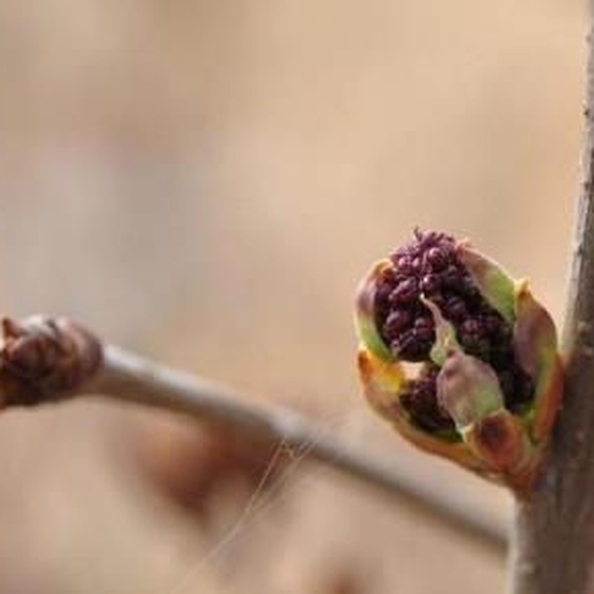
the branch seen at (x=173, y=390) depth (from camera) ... 0.158 meters
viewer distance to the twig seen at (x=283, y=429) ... 0.169 meters
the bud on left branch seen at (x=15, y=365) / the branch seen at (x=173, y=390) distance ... 0.010 meters
